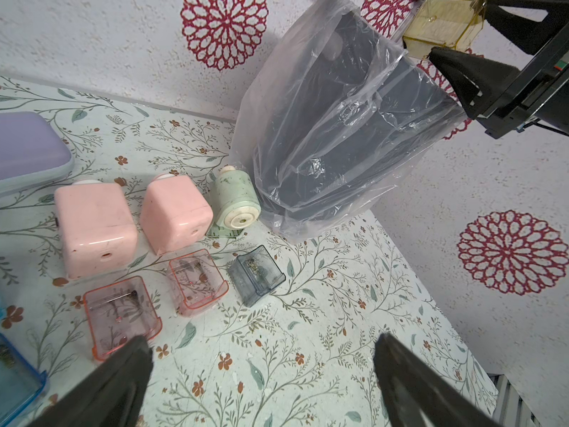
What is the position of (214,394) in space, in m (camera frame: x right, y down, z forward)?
(-0.071, 0.170, 0.237)

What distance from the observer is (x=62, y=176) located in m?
0.25

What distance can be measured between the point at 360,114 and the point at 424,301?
1.515 feet

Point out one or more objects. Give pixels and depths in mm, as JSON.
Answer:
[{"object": "grey tray", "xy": [258, 281], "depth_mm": 332}, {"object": "pink tray", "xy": [121, 314], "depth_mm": 227}]

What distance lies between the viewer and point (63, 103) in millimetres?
326

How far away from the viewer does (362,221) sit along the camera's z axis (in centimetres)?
59.4

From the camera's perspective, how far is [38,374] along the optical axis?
17.5cm

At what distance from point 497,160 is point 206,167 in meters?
0.63

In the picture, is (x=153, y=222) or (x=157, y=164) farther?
(x=157, y=164)

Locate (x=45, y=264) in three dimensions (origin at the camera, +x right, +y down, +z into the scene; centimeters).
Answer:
(-23.1, 4.6, 21.6)

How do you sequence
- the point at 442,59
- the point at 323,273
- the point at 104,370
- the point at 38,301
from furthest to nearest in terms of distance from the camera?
the point at 323,273, the point at 442,59, the point at 38,301, the point at 104,370

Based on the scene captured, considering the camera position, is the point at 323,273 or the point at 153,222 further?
the point at 323,273

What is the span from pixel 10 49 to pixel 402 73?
0.52m

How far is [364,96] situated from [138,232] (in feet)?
0.97

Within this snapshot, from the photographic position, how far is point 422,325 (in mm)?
497

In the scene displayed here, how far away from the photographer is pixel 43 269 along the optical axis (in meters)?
0.21

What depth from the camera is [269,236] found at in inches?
15.72

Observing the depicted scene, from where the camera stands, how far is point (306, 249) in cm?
43.2
